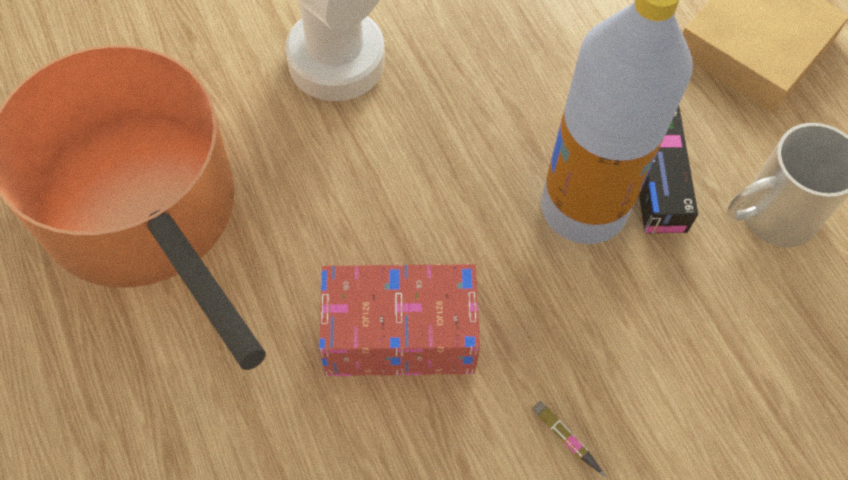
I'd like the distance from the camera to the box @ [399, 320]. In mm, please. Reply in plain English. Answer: Looking through the camera, the box @ [399, 320] is about 797 millimetres away.
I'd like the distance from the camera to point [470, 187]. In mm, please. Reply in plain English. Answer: Looking through the camera, point [470, 187] is about 939 millimetres away.
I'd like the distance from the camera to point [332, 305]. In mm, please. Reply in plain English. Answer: Looking through the camera, point [332, 305] is about 802 millimetres away.
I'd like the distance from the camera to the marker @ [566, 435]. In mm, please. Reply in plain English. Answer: Looking through the camera, the marker @ [566, 435] is about 814 millimetres away.
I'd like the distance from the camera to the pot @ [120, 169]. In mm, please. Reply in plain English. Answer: Looking through the camera, the pot @ [120, 169] is about 937 millimetres away.
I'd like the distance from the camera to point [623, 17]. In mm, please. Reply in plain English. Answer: Looking through the camera, point [623, 17] is about 684 millimetres away.
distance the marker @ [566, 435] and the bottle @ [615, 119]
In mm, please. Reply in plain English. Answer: distance from the marker @ [566, 435] to the bottle @ [615, 119] is roughly 280 millimetres
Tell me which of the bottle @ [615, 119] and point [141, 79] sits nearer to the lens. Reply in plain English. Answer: Checking the bottle @ [615, 119] against point [141, 79], the one with less depth is the bottle @ [615, 119].
